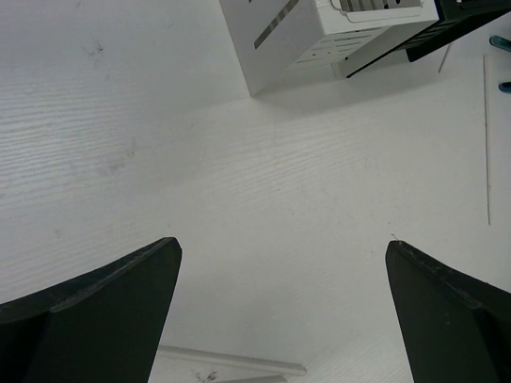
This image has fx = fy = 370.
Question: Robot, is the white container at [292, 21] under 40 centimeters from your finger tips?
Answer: yep

